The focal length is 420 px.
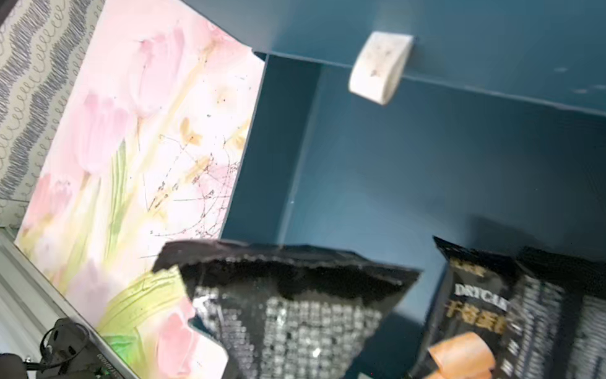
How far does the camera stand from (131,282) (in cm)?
44.0

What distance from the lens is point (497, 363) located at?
0.626 feet

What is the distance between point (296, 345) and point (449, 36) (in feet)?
0.298

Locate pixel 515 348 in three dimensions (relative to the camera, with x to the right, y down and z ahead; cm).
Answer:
(8.6, 5.9, 18.3)

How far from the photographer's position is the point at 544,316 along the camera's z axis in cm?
17.8

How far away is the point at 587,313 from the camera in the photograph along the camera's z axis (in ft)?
0.585

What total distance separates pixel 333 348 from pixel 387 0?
0.276 ft

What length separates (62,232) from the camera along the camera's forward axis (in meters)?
0.510

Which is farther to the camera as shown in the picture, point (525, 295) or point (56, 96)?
point (56, 96)

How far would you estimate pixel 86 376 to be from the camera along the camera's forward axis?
40.9 cm

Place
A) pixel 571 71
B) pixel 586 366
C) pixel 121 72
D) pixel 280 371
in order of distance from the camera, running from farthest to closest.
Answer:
pixel 121 72 > pixel 586 366 > pixel 571 71 > pixel 280 371

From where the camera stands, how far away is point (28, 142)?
22.59 inches

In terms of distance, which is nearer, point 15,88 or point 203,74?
point 203,74

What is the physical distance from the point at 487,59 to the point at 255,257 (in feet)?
0.300

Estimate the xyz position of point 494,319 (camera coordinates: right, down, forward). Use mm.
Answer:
(83, 51, 194)

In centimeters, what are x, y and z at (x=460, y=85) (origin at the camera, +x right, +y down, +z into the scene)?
(5.8, -3.7, 15.5)

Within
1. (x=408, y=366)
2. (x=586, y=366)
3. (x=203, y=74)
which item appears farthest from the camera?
(x=203, y=74)

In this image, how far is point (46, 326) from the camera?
49.6 cm

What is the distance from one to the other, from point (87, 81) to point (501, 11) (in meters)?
0.561

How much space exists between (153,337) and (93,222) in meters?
0.157

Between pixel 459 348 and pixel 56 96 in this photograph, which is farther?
pixel 56 96

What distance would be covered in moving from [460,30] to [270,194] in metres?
0.161

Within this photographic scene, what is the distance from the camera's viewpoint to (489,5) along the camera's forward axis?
9.9cm
